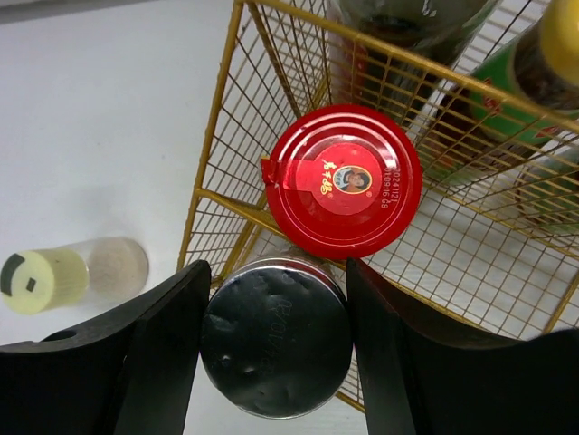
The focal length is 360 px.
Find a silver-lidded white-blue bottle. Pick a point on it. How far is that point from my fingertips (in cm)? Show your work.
Where the fingertips would meet: pixel (278, 266), depth ~ 14.9 cm
Silver-lidded white-blue bottle: pixel (274, 349), depth ~ 12.5 cm
Ahead = object depth - fingertip depth = 12.5 - 14.9 = -2.4 cm
Right of the fingertips ~ -0.1 cm
Down from the fingertips ~ 2.6 cm
Total distance = sqrt(ahead**2 + right**2 + down**2) = sqrt((-2.4)**2 + (-0.1)**2 + 2.6**2) = 3.5 cm
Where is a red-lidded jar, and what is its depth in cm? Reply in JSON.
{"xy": [346, 181], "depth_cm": 14.9}
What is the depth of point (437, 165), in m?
0.234
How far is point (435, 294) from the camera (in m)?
0.299
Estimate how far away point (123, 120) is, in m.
0.363
